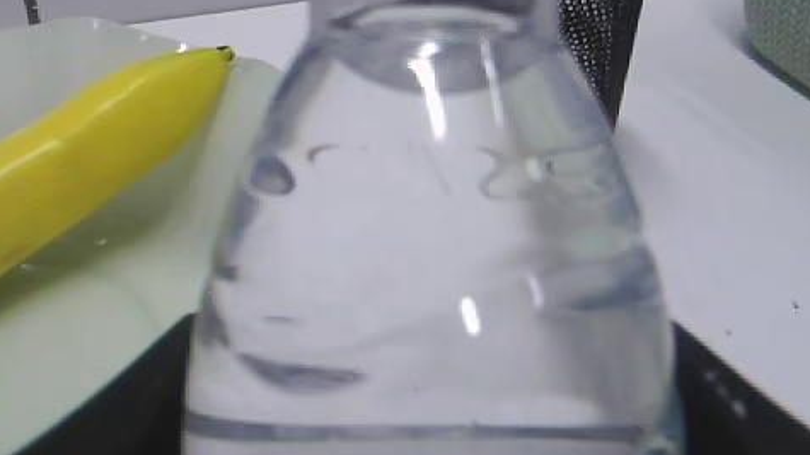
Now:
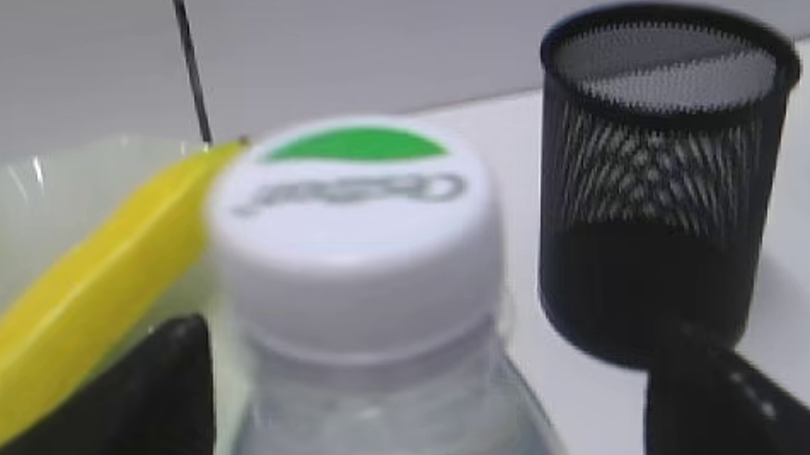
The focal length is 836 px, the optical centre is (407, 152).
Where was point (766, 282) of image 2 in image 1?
[626, 149]
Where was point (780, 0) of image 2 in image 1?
out of view
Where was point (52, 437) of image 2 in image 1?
on the gripper
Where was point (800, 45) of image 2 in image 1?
out of view
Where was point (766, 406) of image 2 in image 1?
on the gripper
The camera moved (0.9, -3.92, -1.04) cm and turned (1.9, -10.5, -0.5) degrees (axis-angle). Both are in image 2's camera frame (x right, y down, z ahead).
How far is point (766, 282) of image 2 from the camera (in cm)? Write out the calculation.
In image 1: (626, 149)
Lens distortion: small
With the camera's turn undone = (626, 149) rotated by (-1.9, 10.5, 0.5) degrees = (800, 180)
Disparity in y = 180 - 282 = -102 px
Pixels from centre = 180 - 152 = 28 px
Depth = (focal length * move down - pixels from centre * move ahead) / disparity = (836 * (-3.92) - 28 * (-1.04)) / (-102) = (-3277.12 - (-29.12)) / (-102) = -3248 / (-102) = 31.8 cm
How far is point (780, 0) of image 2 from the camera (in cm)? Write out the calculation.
In image 1: out of view, so can't triangulate
Depth by eye ≈ 48.7 cm
